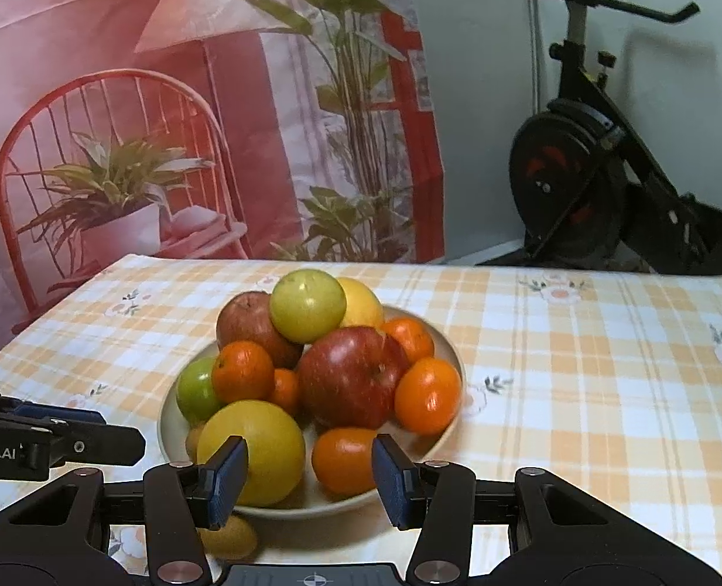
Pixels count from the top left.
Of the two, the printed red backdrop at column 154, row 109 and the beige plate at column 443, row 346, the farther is the printed red backdrop.
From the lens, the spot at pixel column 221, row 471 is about 3.8in away.
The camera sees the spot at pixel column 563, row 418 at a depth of 9.5in.
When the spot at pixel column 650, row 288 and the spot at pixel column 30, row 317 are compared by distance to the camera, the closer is the spot at pixel column 650, row 288.
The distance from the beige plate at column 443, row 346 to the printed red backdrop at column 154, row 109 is 24.1in.
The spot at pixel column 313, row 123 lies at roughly 31.5in from the camera.
